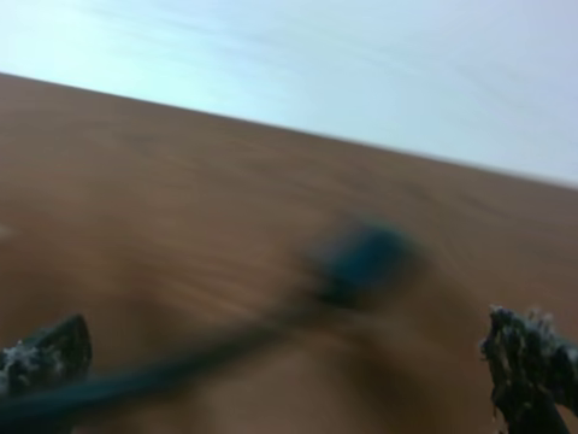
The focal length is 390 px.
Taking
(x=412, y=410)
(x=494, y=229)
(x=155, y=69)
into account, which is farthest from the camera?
(x=155, y=69)

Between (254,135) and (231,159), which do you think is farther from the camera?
(254,135)

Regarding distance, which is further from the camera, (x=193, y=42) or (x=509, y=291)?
(x=193, y=42)

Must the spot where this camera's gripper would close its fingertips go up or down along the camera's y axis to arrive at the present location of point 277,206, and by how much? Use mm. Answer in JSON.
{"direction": "up", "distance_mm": 48}

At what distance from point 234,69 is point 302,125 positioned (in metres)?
0.136

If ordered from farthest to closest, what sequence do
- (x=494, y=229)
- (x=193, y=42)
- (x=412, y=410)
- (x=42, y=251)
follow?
(x=193, y=42) > (x=494, y=229) > (x=42, y=251) > (x=412, y=410)

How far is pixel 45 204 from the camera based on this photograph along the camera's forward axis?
19.96 inches

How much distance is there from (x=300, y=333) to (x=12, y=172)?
0.462m

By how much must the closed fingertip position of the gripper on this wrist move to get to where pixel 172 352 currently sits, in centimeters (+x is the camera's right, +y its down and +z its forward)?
(-11.6, 10.3, 29.7)

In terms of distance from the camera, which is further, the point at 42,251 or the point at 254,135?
the point at 254,135

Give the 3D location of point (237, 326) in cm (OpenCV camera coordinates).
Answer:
(-5.4, 11.6, 41.4)

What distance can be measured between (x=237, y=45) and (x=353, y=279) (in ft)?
1.184

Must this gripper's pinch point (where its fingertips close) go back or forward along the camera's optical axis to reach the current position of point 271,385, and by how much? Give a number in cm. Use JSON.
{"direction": "forward", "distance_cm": 28.3}

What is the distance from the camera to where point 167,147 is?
59.3cm

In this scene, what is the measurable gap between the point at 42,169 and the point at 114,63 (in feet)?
0.663

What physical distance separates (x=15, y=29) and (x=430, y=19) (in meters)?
0.624

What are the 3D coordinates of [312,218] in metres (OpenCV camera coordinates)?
(0.031, 0.002, 0.517)

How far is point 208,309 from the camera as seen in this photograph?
0.425 meters

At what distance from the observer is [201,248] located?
0.476 metres

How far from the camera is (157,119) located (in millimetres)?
636

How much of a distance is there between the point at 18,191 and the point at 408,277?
0.524 metres

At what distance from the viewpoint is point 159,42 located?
1.877 ft

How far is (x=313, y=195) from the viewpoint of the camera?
543 millimetres

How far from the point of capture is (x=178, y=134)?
61.3cm

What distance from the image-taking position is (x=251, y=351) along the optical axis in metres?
0.398

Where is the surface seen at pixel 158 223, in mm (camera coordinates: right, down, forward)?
(-167, 8, 497)

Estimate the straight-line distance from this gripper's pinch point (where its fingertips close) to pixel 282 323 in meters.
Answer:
0.334
